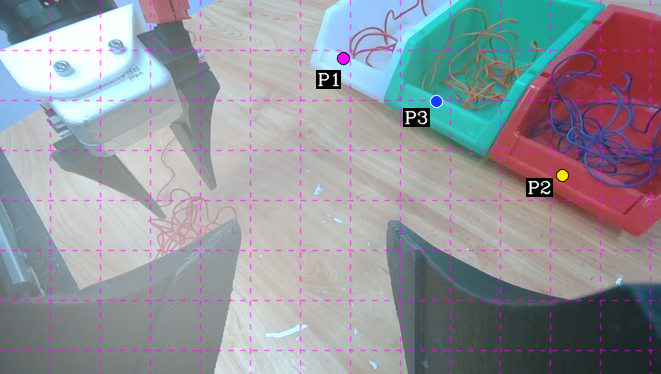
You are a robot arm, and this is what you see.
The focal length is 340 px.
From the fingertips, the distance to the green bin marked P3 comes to 0.229 metres.
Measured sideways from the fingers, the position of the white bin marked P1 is 0.023 metres right.
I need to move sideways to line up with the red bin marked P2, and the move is 0.191 metres right.
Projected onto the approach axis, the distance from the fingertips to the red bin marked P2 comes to 0.095 metres.
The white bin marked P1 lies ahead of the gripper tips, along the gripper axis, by 0.284 metres.
